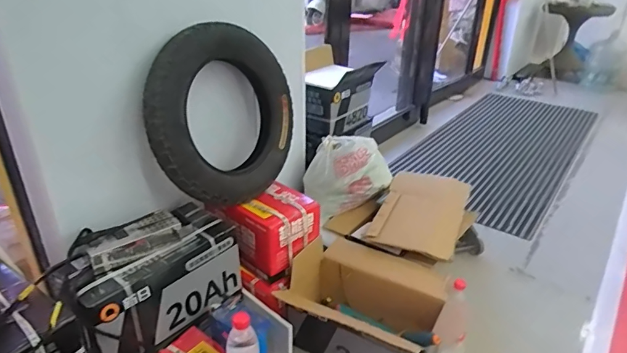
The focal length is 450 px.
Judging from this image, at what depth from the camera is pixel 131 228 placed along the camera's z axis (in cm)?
104.0

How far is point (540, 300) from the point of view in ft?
5.034

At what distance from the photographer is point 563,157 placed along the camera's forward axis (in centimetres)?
259.2

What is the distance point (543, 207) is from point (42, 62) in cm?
204.1

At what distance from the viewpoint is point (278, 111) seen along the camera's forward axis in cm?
130.2

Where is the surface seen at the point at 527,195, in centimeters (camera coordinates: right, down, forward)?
(104.9, 9.4, 221.1)

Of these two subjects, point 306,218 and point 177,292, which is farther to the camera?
point 306,218

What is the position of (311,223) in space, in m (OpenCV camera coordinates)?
(-0.006, 0.133, 1.247)

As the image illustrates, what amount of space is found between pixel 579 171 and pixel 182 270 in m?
2.223

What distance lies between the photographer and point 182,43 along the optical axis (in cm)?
106.6

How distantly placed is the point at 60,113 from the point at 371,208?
1.028 m

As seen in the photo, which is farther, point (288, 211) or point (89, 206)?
point (89, 206)

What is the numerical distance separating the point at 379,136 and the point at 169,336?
6.385ft

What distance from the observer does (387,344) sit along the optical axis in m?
1.077

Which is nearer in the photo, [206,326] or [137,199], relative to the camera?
[206,326]

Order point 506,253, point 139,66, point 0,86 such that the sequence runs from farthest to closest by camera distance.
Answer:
point 506,253 > point 139,66 > point 0,86

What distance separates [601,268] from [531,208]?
46.9cm

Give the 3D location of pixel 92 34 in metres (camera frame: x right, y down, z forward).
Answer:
(-0.518, -0.333, 1.045)

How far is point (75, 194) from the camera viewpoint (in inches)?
56.18

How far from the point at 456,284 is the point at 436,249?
13.5 centimetres

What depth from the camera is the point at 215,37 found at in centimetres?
112.7

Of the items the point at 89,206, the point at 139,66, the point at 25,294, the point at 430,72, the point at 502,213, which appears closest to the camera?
the point at 25,294

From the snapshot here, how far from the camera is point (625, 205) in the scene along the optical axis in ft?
6.796
